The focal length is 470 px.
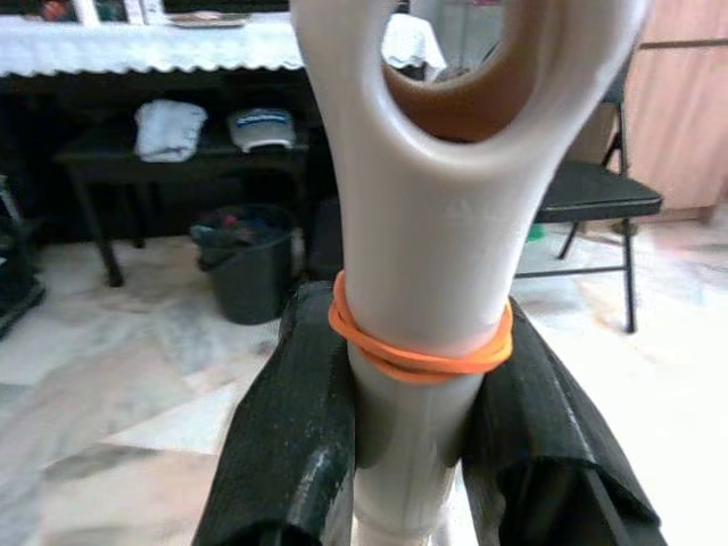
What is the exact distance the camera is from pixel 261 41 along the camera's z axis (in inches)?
48.48

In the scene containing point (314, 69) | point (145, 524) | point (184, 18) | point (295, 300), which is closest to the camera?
point (314, 69)

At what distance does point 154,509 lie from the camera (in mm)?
899

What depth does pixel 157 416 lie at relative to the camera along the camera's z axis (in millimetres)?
1068

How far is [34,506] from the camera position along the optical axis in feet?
2.974

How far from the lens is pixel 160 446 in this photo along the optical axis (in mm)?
1005

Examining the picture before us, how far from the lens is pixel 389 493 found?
0.271 ft

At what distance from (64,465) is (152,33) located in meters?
1.054

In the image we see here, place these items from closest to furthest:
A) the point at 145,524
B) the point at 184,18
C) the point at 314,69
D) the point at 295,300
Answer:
the point at 314,69 → the point at 295,300 → the point at 145,524 → the point at 184,18

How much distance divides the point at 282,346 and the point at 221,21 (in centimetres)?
136.4

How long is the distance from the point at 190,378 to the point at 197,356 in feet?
0.256

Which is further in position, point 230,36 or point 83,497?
point 230,36

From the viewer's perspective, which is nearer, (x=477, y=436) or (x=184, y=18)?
(x=477, y=436)

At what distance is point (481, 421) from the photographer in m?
0.069

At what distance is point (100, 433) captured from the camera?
1031 mm

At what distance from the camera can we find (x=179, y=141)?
4.137 feet

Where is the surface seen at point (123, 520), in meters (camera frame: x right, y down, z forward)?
(-0.468, 0.480, 0.884)

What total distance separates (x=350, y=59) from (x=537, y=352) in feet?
0.166

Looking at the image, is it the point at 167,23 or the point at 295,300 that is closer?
the point at 295,300

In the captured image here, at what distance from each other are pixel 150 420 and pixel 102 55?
0.940 meters

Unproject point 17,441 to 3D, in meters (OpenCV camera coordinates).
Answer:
(-0.769, 0.377, 1.016)

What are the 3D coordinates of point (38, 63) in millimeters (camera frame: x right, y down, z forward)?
(-857, -540, 1204)

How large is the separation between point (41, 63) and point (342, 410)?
60.15 inches
